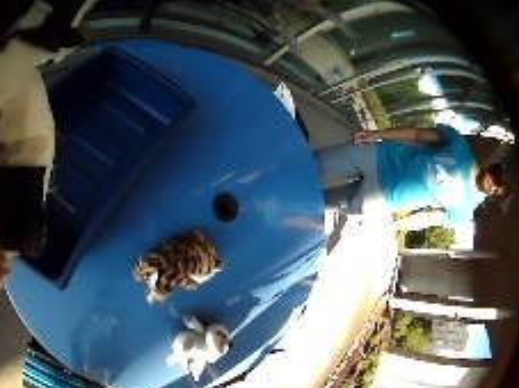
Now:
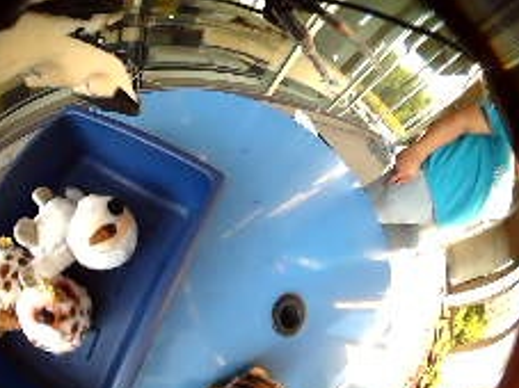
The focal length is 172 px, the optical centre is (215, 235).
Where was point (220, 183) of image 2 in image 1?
[192, 108]
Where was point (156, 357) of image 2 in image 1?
[130, 208]
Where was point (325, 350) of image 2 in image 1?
[251, 249]
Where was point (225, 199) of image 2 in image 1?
[194, 124]
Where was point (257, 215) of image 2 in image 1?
[214, 139]
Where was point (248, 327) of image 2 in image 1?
[194, 204]
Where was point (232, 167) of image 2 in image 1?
[204, 106]
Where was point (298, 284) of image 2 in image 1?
[234, 190]
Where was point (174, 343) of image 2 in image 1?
[144, 201]
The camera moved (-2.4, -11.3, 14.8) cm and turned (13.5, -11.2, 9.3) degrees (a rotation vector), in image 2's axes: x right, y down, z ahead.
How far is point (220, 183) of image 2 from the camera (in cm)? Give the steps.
In image 1: (192, 108)
Lens distortion: too large to triangulate
Depth by eye: about 17.1 cm
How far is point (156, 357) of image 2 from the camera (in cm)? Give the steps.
In image 1: (130, 208)
Lens distortion: too large to triangulate
Depth by eye: about 19.0 cm
